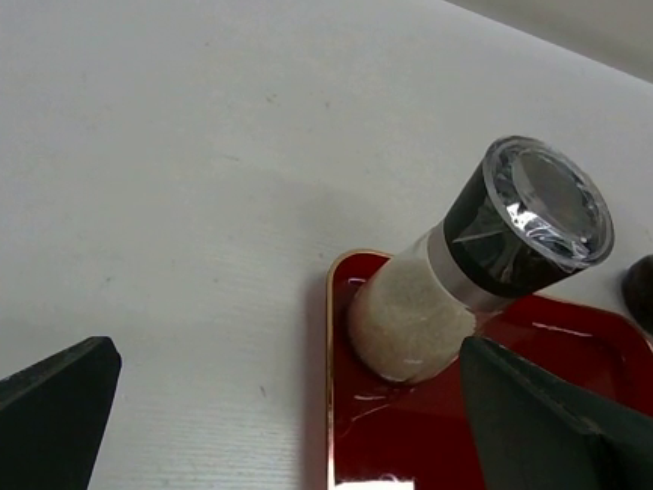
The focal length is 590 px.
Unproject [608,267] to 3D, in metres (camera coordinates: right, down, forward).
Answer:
(0.218, 0.018, 0.461)

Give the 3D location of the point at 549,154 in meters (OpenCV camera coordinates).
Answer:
(0.092, -0.037, 0.248)

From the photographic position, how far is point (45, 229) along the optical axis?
0.284m

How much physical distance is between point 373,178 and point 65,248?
0.204 meters

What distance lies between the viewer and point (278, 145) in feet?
1.257

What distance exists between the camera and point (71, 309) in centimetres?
26.7

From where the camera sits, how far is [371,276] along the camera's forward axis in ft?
1.123

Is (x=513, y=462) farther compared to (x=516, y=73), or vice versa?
(x=516, y=73)

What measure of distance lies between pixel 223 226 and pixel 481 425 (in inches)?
8.82

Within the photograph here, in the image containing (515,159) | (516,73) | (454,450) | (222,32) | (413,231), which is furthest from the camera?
(516,73)

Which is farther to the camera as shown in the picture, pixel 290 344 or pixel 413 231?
pixel 413 231

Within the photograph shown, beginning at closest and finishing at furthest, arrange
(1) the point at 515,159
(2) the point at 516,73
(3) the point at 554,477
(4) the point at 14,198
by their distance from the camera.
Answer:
(3) the point at 554,477, (1) the point at 515,159, (4) the point at 14,198, (2) the point at 516,73

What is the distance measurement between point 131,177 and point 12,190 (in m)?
0.061

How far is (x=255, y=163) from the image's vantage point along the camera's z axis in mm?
366

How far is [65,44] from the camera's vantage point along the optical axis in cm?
35.6

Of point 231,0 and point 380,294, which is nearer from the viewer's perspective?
point 380,294

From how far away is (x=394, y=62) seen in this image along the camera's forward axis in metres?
0.491

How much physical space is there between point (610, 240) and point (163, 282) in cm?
20.4

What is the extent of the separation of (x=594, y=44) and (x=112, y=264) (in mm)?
601

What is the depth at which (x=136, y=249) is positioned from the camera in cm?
29.9

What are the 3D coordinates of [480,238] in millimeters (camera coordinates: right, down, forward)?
(60, -2, 231)

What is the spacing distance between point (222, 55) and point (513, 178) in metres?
0.253

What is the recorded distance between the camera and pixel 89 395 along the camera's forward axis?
129 mm
